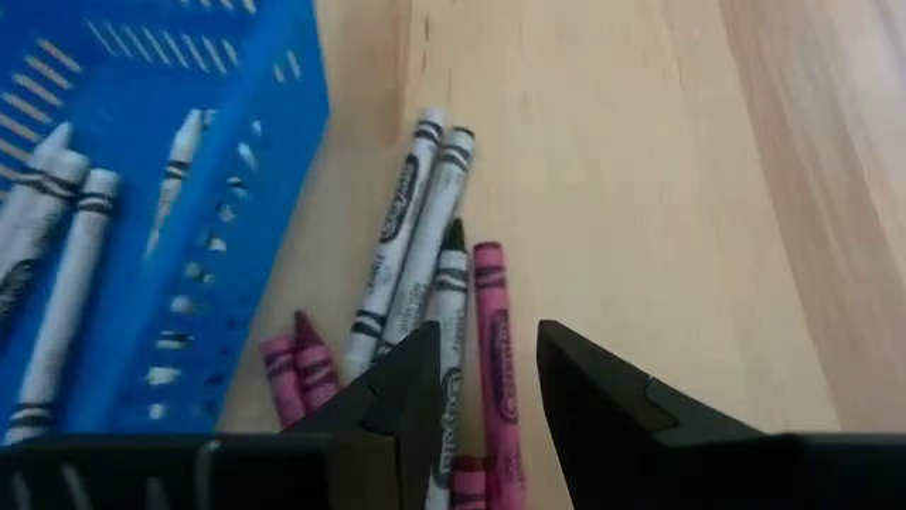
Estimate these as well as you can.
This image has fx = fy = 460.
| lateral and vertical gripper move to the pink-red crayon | 2 mm to the right, then 8 mm down. |
